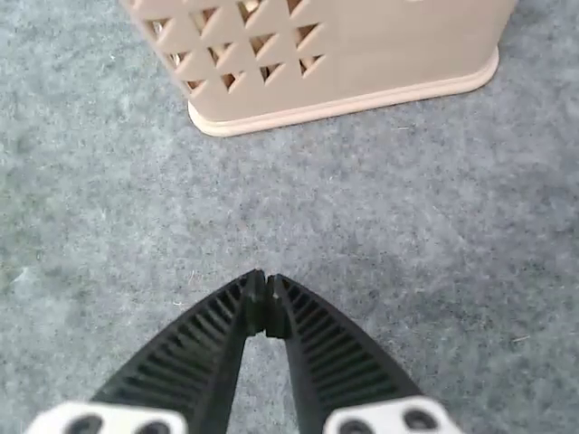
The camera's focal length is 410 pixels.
Operator: The point at 370,363 vs the point at 306,70: is the first one nearer the camera? (yes/no)
Robot: yes
Operator: What is the depth value of the point at 366,222? Tell me briefly.
Robot: 17.1cm from the camera.
Operator: What's the straight distance from the point at 493,181 over to the point at 370,363? Tell me briefly.
Robot: Straight line: 11.1cm.
Operator: what is distance of the point at 493,181 to the camera
Answer in a sentence.
Robot: It's 16.9cm away.
Operator: Distance between the point at 366,222 and the point at 306,70 please
Answer in a sentence.
Robot: That's roughly 6.6cm.
Operator: Please estimate how far the point at 501,288 lies from the point at 404,410. Tell me briefly.
Robot: Best guess: 9.8cm.
Operator: Order the point at 493,350 and the point at 404,410 by distance to the camera: which is closest? Tell me briefly.
Robot: Looks like the point at 404,410.
